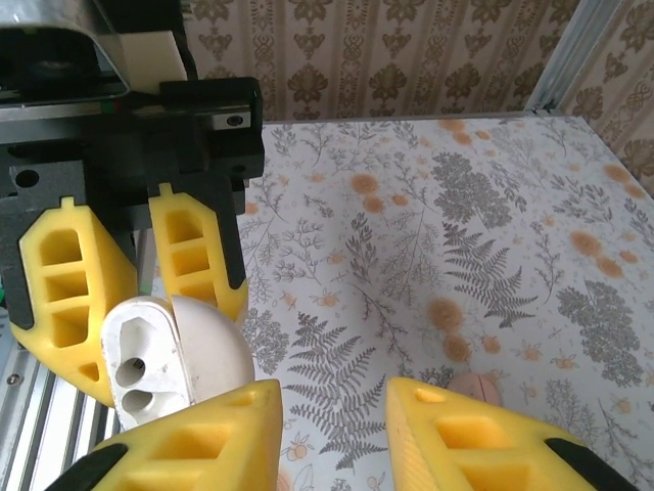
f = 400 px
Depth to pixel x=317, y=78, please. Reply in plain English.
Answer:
Its depth is about 67.0 cm.
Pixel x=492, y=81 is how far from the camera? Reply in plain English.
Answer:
73.5 cm or so.
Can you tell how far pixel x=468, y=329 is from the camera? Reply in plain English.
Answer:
About 43.7 cm from the camera.
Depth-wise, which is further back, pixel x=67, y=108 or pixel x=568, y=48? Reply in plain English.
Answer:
I'd go with pixel x=568, y=48.
